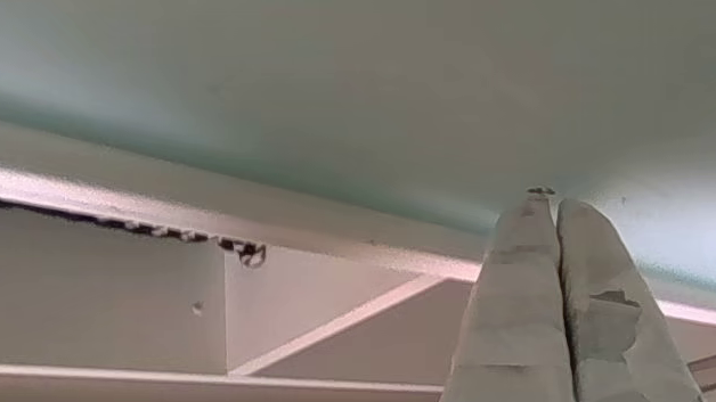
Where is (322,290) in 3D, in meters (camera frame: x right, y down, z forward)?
(-0.023, 0.062, 0.508)

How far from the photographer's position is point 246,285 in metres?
0.59

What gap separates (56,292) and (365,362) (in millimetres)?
261

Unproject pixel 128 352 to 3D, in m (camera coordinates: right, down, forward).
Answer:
(-0.160, 0.110, 0.550)

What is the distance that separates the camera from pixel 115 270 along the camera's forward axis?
0.57 metres

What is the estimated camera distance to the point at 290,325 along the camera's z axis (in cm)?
53.3

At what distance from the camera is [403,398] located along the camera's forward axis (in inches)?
27.72

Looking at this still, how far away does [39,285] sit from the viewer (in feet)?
1.75

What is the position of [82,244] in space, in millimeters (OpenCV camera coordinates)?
(-191, 33, 559)

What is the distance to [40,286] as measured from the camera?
533 millimetres

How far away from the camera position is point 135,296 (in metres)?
0.57

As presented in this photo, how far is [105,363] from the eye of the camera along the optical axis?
0.54 m

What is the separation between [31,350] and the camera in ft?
1.69
